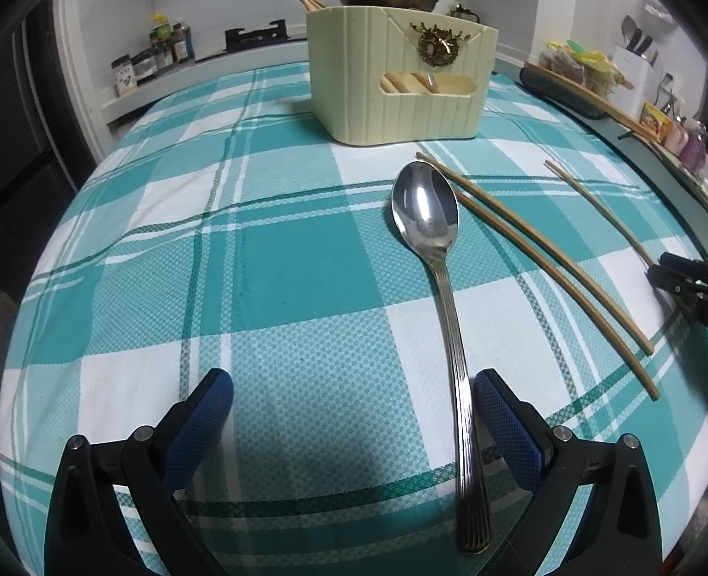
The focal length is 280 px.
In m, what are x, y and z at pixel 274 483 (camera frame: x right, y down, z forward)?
(-0.029, 0.072, 0.084)

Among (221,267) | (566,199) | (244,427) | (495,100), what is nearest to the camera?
(244,427)

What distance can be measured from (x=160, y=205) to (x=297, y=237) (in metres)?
0.13

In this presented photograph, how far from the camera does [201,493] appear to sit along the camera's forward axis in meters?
0.08

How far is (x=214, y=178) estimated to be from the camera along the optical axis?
7.83 inches

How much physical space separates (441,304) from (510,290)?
42 millimetres

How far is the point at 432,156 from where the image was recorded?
0.21 m

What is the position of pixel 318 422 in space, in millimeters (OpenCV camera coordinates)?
(-13, 51, 100)

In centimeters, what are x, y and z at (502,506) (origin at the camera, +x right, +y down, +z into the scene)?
(5.8, 8.5, 7.5)

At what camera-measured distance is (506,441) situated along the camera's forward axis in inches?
2.95

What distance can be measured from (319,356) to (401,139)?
0.20 meters

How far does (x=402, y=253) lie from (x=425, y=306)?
1.34 inches

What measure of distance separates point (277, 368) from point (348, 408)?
0.03 meters

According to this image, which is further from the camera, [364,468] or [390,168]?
[390,168]

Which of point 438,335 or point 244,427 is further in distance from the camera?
point 438,335

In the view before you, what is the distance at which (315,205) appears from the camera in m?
0.17

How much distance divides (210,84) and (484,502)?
71.5 centimetres

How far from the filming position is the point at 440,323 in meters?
0.12

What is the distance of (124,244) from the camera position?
15.6cm

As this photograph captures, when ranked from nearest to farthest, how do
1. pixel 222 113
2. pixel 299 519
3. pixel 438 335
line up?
pixel 299 519 < pixel 438 335 < pixel 222 113

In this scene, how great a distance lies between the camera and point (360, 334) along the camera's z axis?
12.2 centimetres

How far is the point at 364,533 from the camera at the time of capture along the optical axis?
7.3 cm

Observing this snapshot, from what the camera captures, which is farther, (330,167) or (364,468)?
(330,167)
